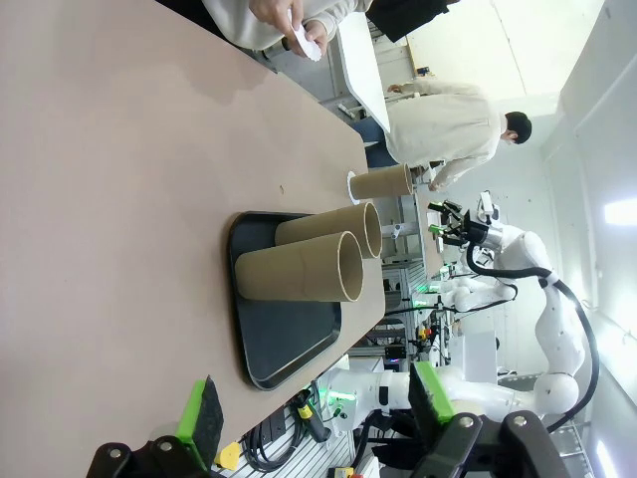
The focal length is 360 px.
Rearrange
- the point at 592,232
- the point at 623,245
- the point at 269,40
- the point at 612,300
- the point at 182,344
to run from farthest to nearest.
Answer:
the point at 592,232 > the point at 612,300 > the point at 623,245 > the point at 269,40 > the point at 182,344

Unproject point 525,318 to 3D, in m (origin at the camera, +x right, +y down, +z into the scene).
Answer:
(3.189, 1.170, 4.903)

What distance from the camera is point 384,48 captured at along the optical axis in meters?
4.198

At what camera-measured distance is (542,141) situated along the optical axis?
441.5 centimetres

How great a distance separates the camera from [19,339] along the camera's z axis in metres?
0.210

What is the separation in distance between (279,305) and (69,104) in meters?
0.420

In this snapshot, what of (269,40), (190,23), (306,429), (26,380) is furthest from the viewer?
(306,429)

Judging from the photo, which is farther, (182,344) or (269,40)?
(269,40)

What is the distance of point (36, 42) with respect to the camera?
8.79 inches

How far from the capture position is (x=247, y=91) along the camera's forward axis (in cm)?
55.5

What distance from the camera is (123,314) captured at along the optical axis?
31.5cm

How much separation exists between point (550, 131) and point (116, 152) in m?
5.189

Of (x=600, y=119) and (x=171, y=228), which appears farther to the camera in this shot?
(x=600, y=119)

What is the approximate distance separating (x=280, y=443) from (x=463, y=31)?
5.325 metres

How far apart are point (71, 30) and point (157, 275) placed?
0.927 ft

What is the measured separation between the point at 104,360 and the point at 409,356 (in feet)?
8.172

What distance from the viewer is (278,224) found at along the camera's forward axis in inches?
23.44

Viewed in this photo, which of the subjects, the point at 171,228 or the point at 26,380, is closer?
the point at 26,380

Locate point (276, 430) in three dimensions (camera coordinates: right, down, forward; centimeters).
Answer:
(-9.7, 42.0, 73.0)

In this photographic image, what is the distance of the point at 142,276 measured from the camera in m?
0.343

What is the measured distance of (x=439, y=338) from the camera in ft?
9.164

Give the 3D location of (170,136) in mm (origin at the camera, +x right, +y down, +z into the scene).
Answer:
(-178, -127, 396)

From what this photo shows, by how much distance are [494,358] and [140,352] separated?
255.1cm
